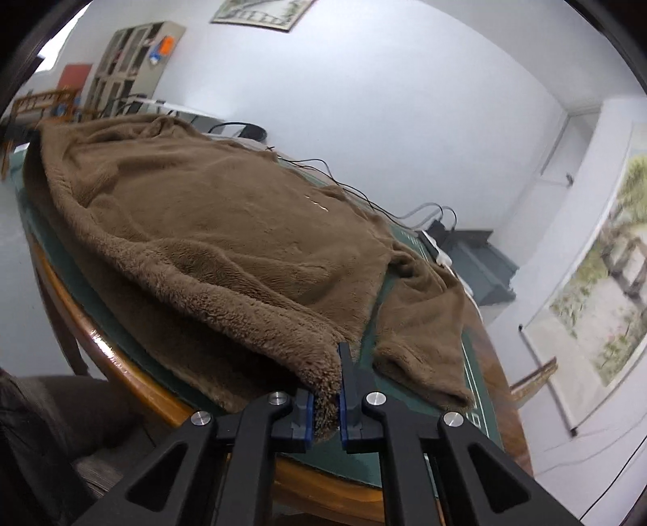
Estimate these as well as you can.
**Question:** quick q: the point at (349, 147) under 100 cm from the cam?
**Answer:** no

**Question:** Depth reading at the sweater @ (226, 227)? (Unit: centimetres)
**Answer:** 22.1

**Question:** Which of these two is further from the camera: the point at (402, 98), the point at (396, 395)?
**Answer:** point at (402, 98)

